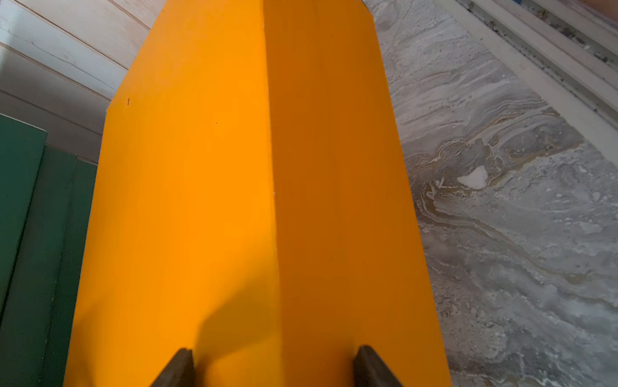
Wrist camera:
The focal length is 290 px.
**Question:** Work out how far pixel 69,69 is from the orange shoebox at 193,171. Measure in m. Just the number.
**Answer:** 0.455

**Question:** what depth is the orange shoebox at 193,171 at
Measure in m. Just the number.
**Answer:** 0.119

**Question:** Pick the nearer of pixel 69,69 and pixel 21,199.
**Answer:** pixel 21,199

**Question:** Verify: pixel 225,6 has smaller depth from the camera than pixel 259,58.
**Answer:** no

**Question:** From the camera, how far is pixel 246,44 (m)? Just the number.
**Answer:** 0.109

**Question:** For the log: distance between pixel 246,44 and pixel 21,199 (m)? Just the number.
**Answer:** 0.357

